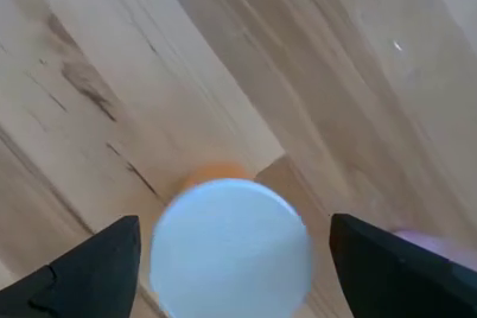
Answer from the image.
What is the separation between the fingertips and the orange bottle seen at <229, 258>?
18 millimetres
